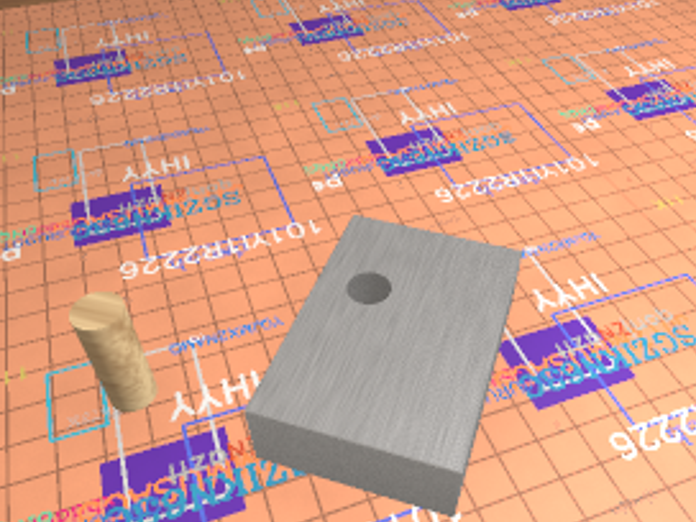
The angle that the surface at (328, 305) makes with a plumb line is 90 degrees.
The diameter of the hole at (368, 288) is 20 mm.
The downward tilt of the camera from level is 43 degrees.
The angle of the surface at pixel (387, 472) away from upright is 0 degrees.
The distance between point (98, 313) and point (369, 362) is 107 mm.
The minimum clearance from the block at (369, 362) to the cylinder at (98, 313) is 56 mm.
